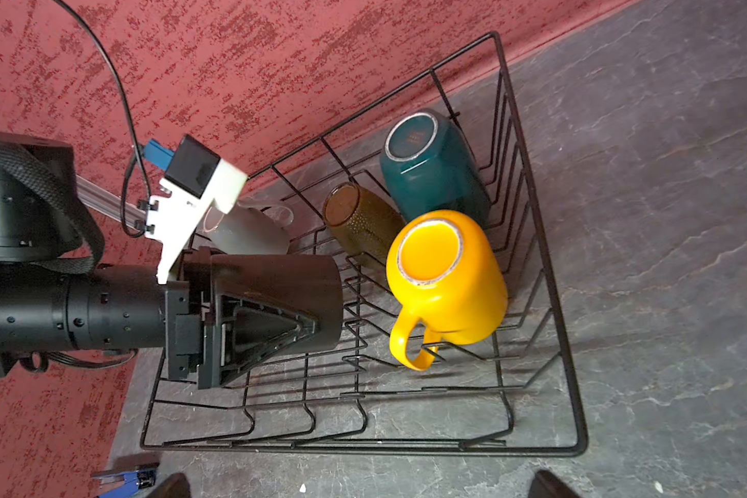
If a vertical line through the gripper splits the frame and I delete the piece lacking the handle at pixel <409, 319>, is it the left or right piece that gets deleted?
A: left B: right
A

Would the dish rack at pixel <495, 400> be right of centre in a horizontally flipped copy of this image?
A: no B: yes
A

